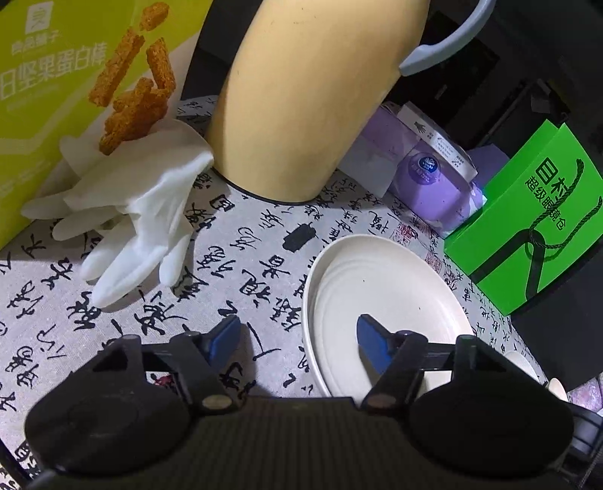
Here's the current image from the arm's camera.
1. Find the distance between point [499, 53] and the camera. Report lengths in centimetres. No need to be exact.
255 cm
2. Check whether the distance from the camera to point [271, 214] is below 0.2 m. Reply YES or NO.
NO
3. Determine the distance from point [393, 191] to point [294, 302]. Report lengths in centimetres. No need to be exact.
27 cm
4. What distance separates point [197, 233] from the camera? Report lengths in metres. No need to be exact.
0.20 m
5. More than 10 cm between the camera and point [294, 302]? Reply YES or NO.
YES
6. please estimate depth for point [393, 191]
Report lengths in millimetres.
392 mm
